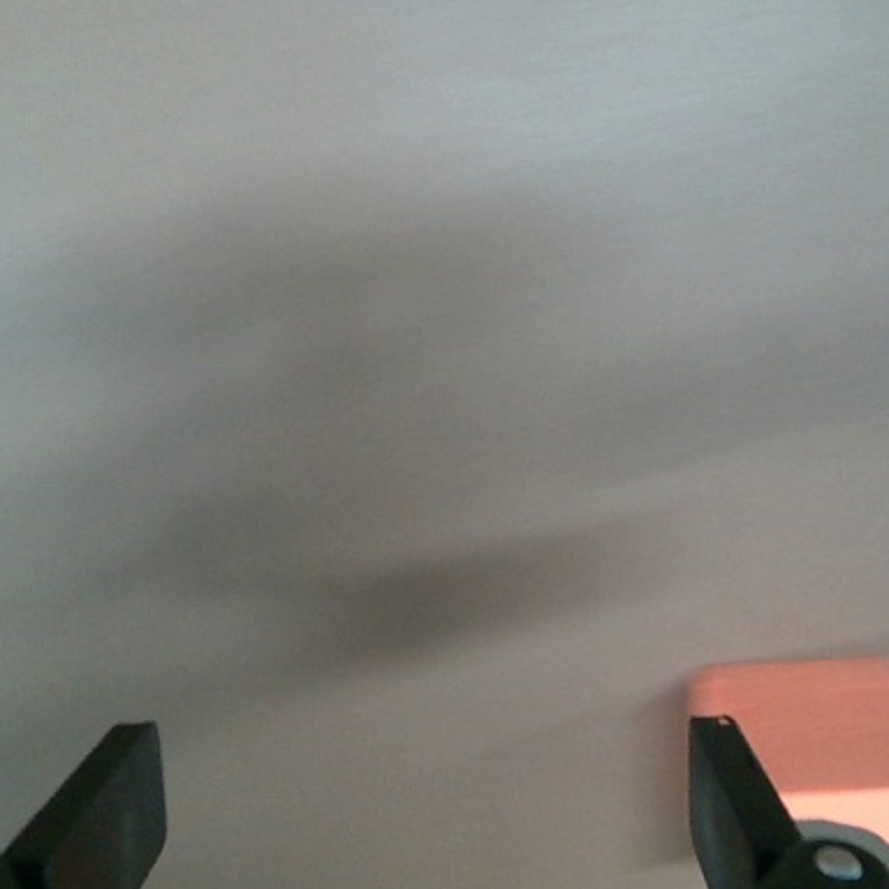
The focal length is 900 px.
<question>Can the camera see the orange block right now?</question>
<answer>yes</answer>
